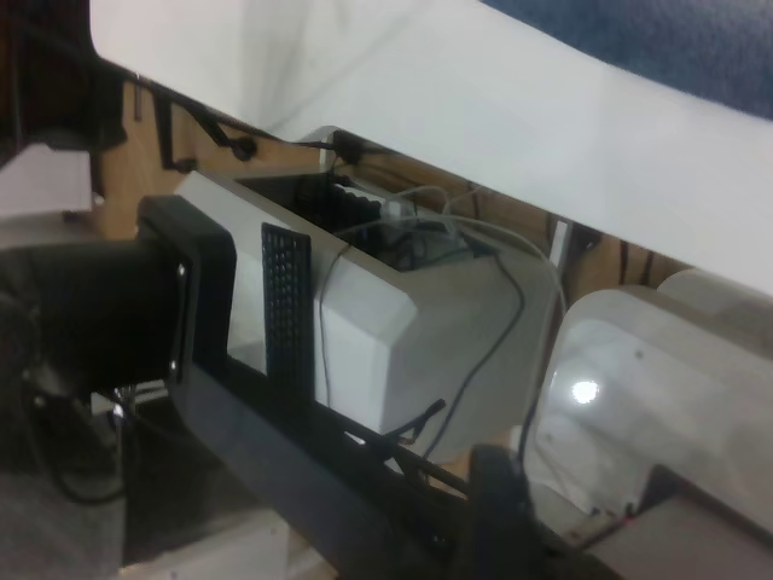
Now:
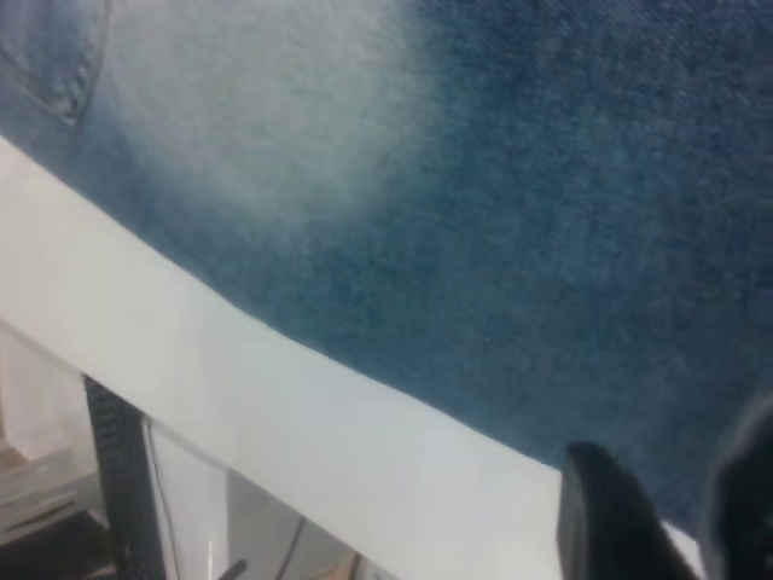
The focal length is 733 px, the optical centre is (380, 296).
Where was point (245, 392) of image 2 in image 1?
[640, 166]
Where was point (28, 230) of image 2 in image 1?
[410, 53]
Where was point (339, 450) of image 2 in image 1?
[737, 201]
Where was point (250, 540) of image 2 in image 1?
[397, 414]
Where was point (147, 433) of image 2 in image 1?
[317, 307]
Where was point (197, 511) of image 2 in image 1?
[356, 380]
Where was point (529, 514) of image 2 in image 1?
out of view
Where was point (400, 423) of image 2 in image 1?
out of view
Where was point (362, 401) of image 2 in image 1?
out of view
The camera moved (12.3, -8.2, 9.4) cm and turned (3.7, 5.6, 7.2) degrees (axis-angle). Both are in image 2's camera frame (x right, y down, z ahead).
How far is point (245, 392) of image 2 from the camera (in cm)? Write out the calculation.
Same point in image 1: (640, 166)
Lens distortion: small
Without the rotation = (640, 166) rotated by (-3.7, -5.6, -7.2) degrees = (545, 191)
Disparity in x = 545 - 245 = 300 px
Pixels from centre = 545 - 380 = 165 px
Depth = (focal length * move right - pixels from centre * move ahead) / disparity = (733 * 12.3 - 165 * 9.4) / 300 = (9015.9 - 1551) / 300 = 7464.9 / 300 = 24.9 cm
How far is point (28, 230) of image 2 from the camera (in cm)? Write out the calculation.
Same point in image 1: (410, 53)
Lens distortion: small
Without the rotation = (410, 53) rotated by (-3.7, -5.6, -7.2) degrees = (311, 106)
Disparity in x = 311 - 28 = 283 px
Pixels from centre = 311 - 380 = -69 px
Depth = (focal length * move right - pixels from centre * move ahead) / disparity = (733 * 12.3 - (-69) * 9.4) / 283 = (9015.9 - (-648.6)) / 283 = 9664.5 / 283 = 34.2 cm
